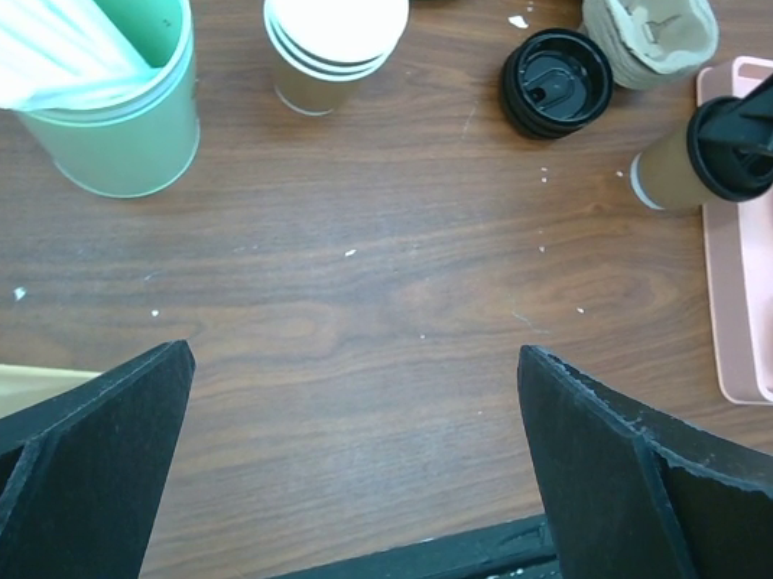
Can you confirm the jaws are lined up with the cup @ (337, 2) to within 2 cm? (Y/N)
N
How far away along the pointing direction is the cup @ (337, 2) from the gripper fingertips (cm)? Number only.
27.3
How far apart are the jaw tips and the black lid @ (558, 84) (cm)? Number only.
41.7
